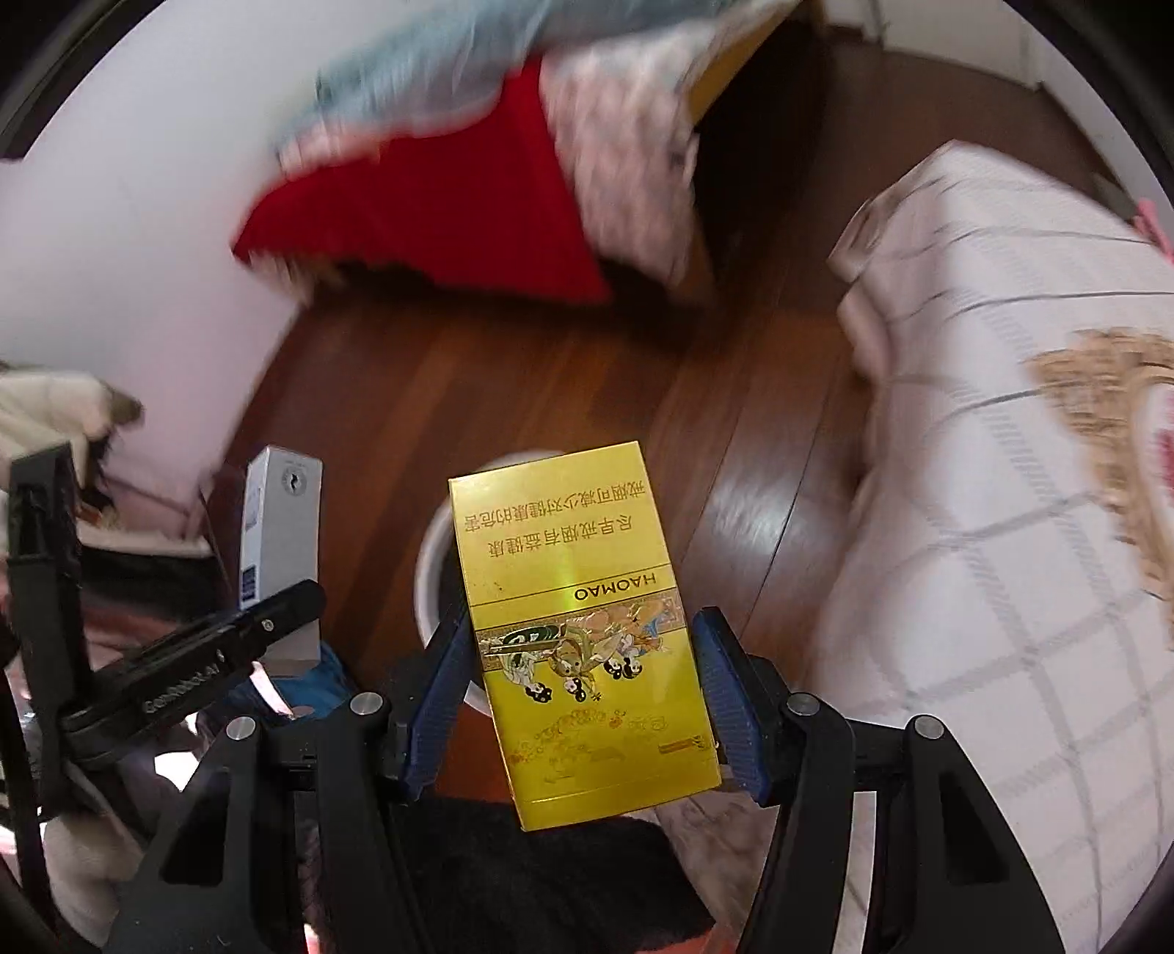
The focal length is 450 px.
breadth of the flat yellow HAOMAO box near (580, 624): 5.5 cm
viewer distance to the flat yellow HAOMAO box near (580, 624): 11.4 cm
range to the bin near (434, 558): 43.3 cm
